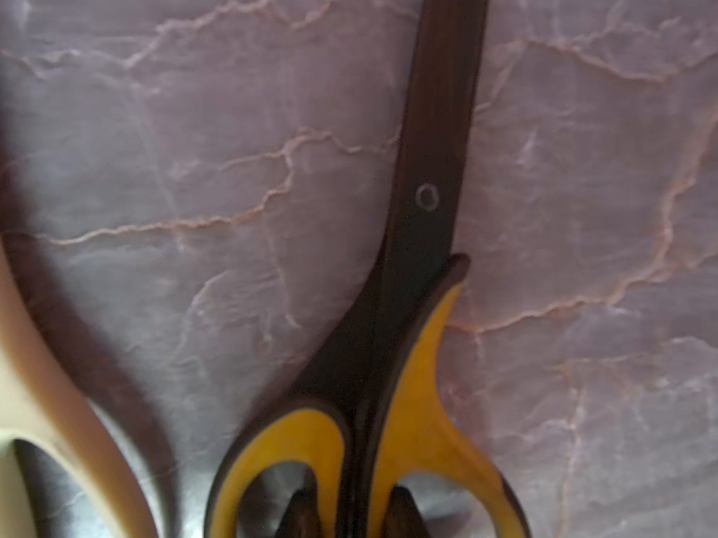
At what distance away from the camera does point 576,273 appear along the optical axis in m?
0.102

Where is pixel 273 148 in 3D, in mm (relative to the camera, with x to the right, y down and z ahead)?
(-19, -24, 89)

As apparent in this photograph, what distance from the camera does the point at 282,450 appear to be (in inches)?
3.27

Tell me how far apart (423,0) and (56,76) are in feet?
0.250

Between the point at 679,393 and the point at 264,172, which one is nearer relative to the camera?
the point at 264,172

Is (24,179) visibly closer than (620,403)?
Yes

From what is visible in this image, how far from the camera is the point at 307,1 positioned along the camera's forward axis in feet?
0.284

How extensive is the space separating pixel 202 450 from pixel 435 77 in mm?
92

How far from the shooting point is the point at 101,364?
8.8 centimetres

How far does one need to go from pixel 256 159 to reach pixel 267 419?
5.1cm

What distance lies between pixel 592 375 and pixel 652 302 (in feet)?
0.075

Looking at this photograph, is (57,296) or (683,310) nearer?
(57,296)

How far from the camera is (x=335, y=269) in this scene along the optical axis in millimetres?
93

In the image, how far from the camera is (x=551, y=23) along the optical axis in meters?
0.095

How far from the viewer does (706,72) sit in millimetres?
102

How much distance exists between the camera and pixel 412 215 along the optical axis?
8.7 cm

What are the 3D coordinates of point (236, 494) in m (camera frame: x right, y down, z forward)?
(-0.025, 0.043, 0.083)

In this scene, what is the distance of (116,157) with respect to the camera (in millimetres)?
84

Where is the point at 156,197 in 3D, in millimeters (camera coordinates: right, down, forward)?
(-43, -14, 86)

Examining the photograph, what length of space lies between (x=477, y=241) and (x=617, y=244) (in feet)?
0.118

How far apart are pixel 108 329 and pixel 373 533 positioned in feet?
0.226
